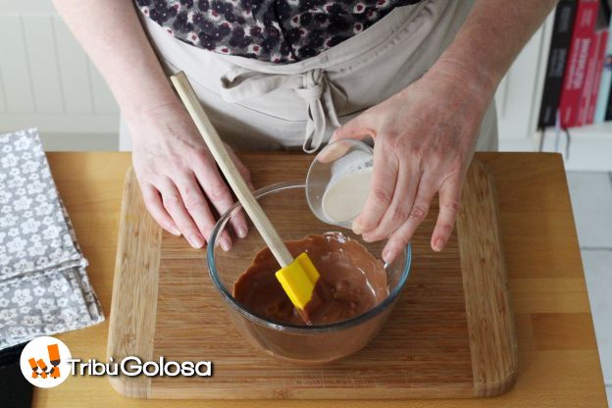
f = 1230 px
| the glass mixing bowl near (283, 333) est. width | 6.7 inches |
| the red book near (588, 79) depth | 80.6 inches |
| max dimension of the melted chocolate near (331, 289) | 5.6 inches |
